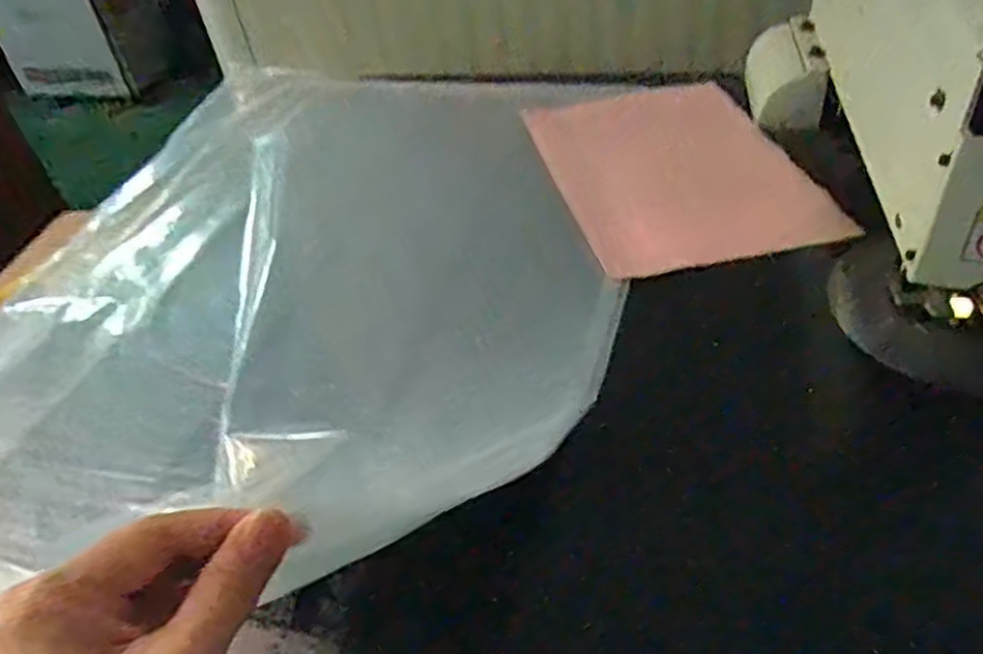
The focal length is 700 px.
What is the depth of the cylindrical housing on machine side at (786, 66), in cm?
71.3
